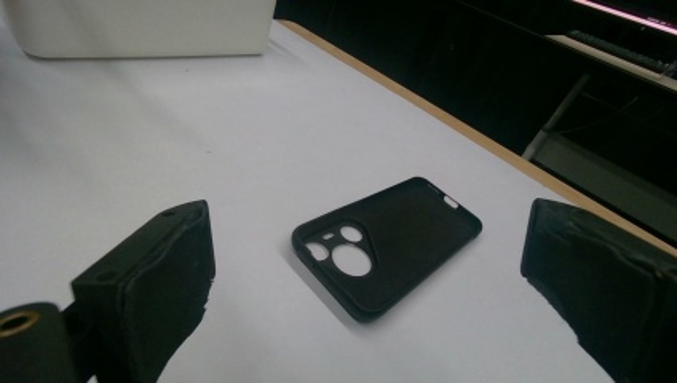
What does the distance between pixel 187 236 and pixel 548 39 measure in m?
1.185

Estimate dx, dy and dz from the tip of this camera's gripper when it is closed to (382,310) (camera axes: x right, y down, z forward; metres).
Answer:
(0.018, 0.065, 0.095)

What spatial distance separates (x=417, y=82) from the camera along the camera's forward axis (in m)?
1.606

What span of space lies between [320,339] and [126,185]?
166 millimetres

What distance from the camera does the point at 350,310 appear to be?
20.4 centimetres

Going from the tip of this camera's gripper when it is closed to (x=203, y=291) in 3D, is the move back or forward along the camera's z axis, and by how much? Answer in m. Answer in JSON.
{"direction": "back", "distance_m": 0.028}

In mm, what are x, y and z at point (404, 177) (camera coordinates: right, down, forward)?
(65, -13, 340)

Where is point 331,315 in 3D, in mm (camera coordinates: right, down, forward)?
(-4, 72, 202)

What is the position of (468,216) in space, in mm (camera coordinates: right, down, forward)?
(117, 22, 310)

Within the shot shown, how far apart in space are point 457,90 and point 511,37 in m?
0.679

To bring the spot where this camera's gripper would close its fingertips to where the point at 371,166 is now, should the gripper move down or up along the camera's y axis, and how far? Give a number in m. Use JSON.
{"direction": "up", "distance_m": 0.031}

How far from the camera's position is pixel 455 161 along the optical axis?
15.68 inches

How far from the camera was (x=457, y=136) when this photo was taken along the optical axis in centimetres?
45.5

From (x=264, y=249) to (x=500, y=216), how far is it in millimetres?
232

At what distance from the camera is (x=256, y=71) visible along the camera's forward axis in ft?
1.448

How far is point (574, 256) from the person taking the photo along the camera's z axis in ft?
0.237

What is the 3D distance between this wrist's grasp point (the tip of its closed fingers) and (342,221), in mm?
150

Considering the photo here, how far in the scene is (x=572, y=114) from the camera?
1486 mm

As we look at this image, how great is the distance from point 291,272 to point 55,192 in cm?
15.8

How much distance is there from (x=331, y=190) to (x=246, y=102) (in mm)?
152

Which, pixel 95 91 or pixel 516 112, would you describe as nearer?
pixel 95 91

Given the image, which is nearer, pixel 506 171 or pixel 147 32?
pixel 147 32

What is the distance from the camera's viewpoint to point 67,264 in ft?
0.606

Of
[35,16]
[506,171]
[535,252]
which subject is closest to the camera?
[535,252]

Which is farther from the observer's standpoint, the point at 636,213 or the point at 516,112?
the point at 516,112

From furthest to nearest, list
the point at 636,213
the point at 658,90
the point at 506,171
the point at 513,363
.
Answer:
the point at 636,213
the point at 658,90
the point at 506,171
the point at 513,363

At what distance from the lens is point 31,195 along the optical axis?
0.211 meters
